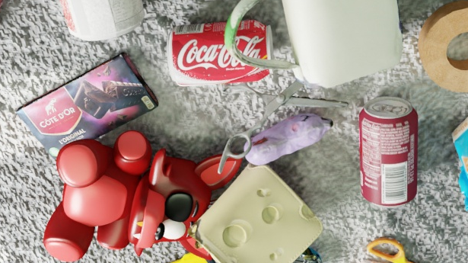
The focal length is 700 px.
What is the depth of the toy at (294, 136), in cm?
76.7
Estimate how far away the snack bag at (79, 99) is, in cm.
79.1
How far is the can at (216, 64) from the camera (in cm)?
72.9
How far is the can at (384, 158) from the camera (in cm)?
77.2
